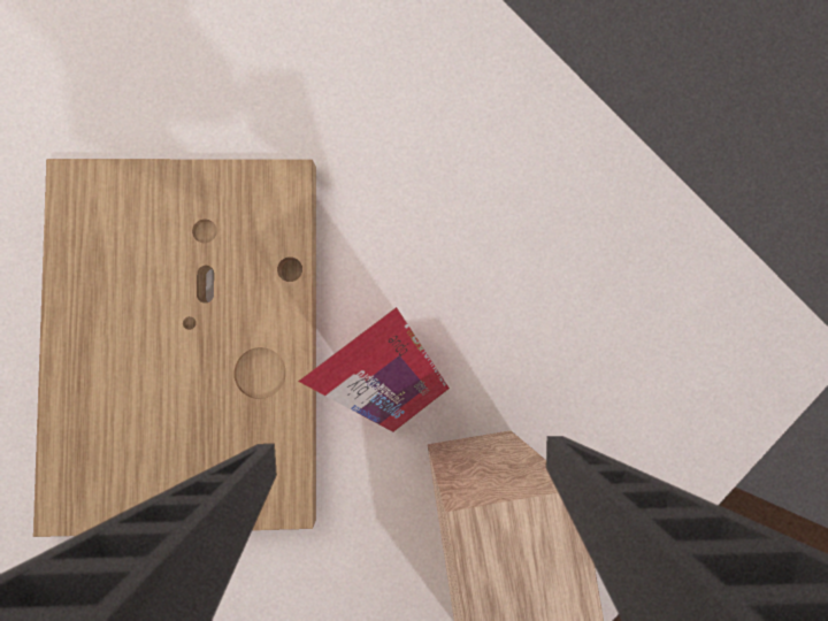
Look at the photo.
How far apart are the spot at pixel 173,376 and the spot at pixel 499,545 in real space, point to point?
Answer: Roughly 19.2 cm
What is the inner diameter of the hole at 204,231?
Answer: Roughly 1.4 cm
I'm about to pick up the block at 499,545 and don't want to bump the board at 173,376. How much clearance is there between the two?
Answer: Roughly 6.5 cm
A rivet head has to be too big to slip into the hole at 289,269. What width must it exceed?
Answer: Roughly 1.4 cm
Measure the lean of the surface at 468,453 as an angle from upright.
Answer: Roughly 0 degrees
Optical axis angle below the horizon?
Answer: Roughly 86 degrees
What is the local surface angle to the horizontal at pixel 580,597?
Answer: Roughly 0 degrees
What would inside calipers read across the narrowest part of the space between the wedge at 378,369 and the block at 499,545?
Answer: Roughly 1.8 cm
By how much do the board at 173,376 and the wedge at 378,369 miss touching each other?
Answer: Roughly 1.4 cm
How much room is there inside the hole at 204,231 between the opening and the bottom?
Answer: Roughly 0.4 cm
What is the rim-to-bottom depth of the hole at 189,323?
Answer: Roughly 0.5 cm
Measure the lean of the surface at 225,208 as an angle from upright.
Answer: Roughly 90 degrees
